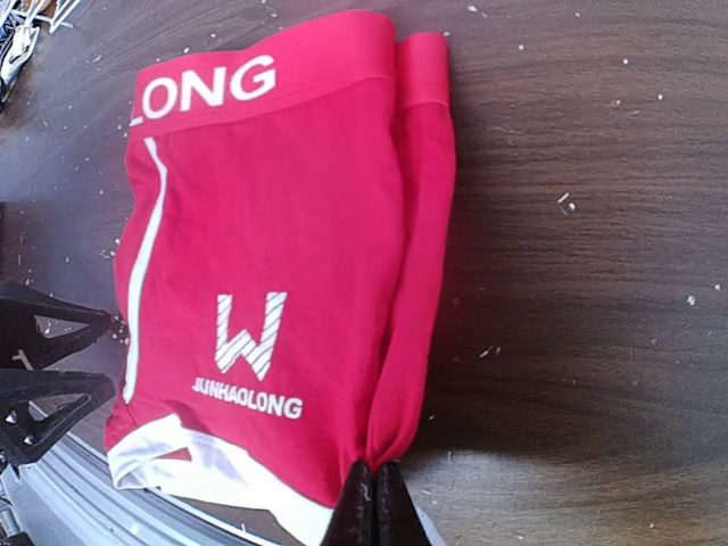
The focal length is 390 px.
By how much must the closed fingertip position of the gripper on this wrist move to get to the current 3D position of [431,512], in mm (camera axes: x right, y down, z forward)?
(24, 45, 44)

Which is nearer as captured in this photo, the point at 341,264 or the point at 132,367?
the point at 341,264

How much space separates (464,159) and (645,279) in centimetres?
7.5

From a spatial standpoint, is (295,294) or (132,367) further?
(132,367)

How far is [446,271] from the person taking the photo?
13.2cm

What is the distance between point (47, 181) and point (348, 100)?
0.307 metres

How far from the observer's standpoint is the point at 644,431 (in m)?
0.106

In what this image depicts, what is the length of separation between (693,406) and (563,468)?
54mm

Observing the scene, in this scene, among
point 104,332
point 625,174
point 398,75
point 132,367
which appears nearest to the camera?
point 625,174

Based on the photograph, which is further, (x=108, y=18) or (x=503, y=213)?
(x=108, y=18)

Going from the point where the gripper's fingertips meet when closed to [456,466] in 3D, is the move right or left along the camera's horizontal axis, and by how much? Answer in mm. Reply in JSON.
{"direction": "right", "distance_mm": 32}

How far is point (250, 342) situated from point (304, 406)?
3.2 cm

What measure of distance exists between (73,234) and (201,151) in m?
0.169

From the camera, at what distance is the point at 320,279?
132mm

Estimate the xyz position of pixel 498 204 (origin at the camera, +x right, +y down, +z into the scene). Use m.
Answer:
(0.044, -0.023, 0.125)

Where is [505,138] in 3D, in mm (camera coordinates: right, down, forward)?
(47, -46, 123)

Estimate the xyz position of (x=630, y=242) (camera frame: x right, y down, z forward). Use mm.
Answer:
(87, -9, 108)

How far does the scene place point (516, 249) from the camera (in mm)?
123

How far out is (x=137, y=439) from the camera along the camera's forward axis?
0.166 meters

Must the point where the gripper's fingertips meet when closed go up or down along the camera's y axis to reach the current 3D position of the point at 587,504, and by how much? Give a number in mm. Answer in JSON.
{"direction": "down", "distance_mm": 35}

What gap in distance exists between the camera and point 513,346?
12.4 centimetres

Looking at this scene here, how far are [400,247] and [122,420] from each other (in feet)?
0.589

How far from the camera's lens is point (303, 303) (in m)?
0.134

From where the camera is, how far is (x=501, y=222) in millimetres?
125

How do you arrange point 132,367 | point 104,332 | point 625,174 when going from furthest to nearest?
point 104,332
point 132,367
point 625,174

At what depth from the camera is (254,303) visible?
0.465 feet

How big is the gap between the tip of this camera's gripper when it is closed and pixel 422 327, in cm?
4.7
